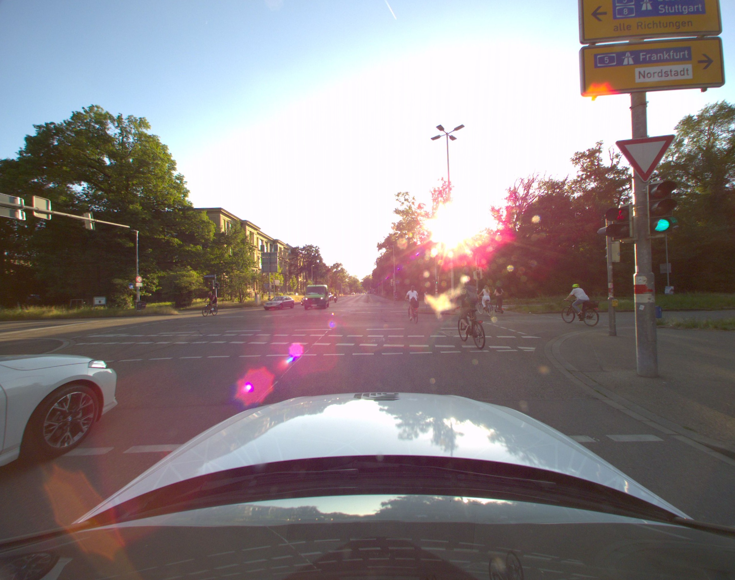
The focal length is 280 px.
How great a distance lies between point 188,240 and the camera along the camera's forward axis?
4426 centimetres

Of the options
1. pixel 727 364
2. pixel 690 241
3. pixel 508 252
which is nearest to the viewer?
pixel 727 364

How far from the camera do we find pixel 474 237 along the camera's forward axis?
169 ft

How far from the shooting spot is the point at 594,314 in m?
10.8

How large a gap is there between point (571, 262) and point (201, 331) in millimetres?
37847

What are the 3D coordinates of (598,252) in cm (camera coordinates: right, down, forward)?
(2616, -408, 3185)

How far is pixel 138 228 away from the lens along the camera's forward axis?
35082 mm

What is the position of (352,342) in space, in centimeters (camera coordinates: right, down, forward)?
(-60, 162, 833)

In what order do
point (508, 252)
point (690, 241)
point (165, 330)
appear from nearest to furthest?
point (165, 330), point (690, 241), point (508, 252)

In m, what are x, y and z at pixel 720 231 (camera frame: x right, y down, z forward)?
(36.90, -5.93, 29.19)

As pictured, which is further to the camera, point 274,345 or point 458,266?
point 458,266

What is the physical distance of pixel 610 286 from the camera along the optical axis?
32741mm

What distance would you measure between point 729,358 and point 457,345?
516cm

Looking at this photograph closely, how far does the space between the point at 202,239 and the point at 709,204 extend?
6419 centimetres

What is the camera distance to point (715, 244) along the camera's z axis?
30325mm

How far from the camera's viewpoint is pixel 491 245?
4792 centimetres

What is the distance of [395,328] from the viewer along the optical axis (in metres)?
11.3

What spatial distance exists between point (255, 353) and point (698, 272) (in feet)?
162

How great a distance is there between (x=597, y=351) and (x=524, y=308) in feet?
39.2

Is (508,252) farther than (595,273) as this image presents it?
Yes

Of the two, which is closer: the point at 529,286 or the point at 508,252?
the point at 529,286

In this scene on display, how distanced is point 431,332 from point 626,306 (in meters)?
15.2

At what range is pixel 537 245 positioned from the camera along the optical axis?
1249 inches
